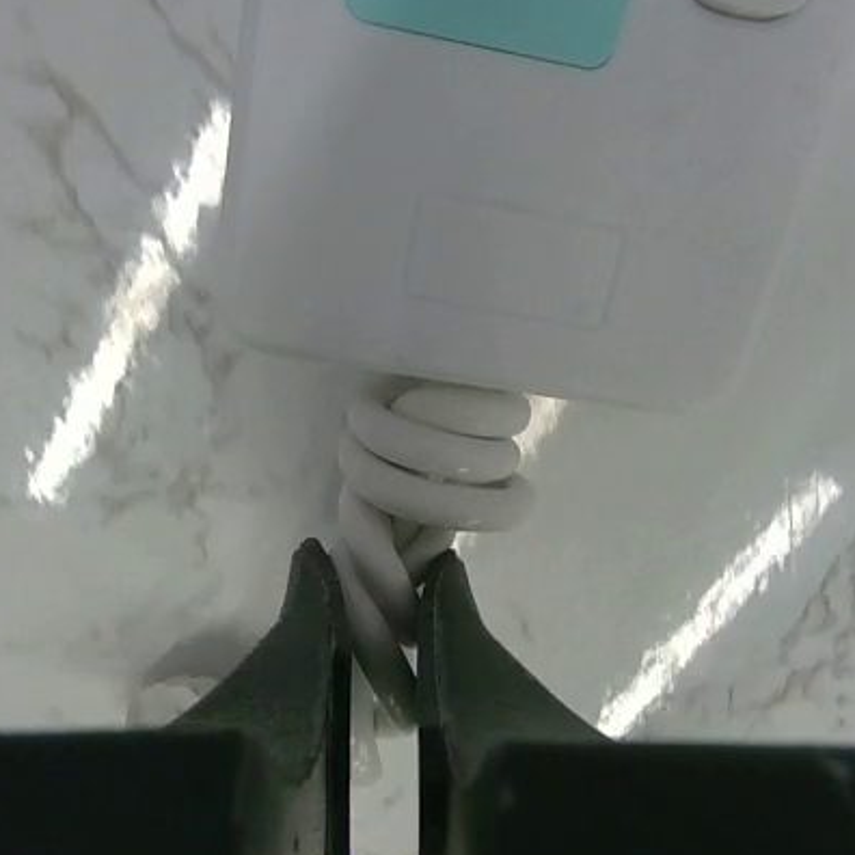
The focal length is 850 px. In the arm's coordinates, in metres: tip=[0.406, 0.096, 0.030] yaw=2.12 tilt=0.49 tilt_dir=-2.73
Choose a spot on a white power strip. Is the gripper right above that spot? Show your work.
White power strip: at (450, 210)
Spot straight below the gripper: (387, 531)
Offset right in the picture ≈ 0.007 m
Offset up in the picture ≈ 0.063 m
Picture right, in the arm's axes = (cos(yaw), sin(yaw)) = (cos(2.12), sin(2.12)) = (-0.522, 0.853)
Picture up, in the arm's axes = (-sin(yaw), cos(yaw)) = (-0.853, -0.522)
Move = offset right × picture right + offset up × picture up = 0.007 × (-0.522, 0.853) + 0.063 × (-0.853, -0.522) = (-0.057, -0.027) m
Target = tip + move = (0.406, 0.096) + (-0.057, -0.027) = (0.349, 0.069) m
Length of the move = √((-0.057)² + (-0.027)²) = 0.063 m
Lined up (within 0.02 m)? 0.063 ≥ 0.02, so no
